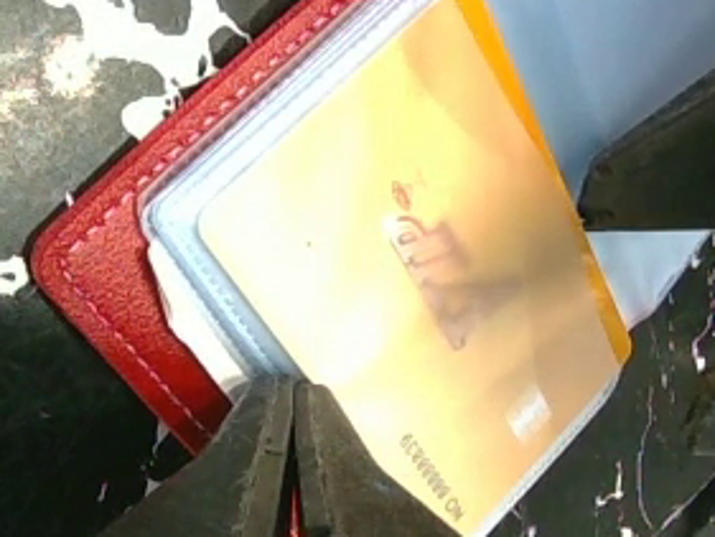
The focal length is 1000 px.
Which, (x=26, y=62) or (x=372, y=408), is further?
(x=372, y=408)

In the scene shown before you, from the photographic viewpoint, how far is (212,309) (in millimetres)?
135

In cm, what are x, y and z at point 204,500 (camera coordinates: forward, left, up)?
(9.3, 1.5, -2.2)

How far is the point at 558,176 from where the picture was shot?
169 millimetres

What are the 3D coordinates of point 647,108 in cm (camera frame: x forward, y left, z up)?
(18.3, -5.2, 2.9)

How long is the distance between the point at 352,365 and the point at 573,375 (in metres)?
0.055

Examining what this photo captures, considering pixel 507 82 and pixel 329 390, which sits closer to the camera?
pixel 329 390

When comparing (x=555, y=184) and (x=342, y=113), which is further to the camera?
(x=555, y=184)

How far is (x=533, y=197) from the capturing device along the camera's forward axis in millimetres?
166

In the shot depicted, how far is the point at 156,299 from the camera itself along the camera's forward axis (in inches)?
5.18

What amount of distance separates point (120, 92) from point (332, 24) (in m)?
0.032

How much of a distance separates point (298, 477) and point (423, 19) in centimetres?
7.1

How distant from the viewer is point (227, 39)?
13.2cm

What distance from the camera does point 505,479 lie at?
0.593ft

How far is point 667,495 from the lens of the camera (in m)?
0.253

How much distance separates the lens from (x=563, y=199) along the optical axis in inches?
6.75

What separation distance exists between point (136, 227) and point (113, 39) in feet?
0.078

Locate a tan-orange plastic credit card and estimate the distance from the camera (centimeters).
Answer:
(398,260), 15.0 centimeters
